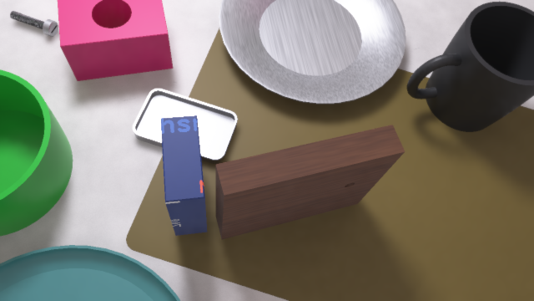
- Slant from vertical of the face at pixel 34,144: 90 degrees
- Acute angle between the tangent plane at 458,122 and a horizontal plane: 84 degrees
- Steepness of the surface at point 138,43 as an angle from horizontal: 90 degrees
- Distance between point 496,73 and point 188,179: 10.0 in
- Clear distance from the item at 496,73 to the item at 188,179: 7.6 in
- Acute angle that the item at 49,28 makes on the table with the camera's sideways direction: 19 degrees
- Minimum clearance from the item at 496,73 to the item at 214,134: 6.2 in
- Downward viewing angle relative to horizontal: 64 degrees
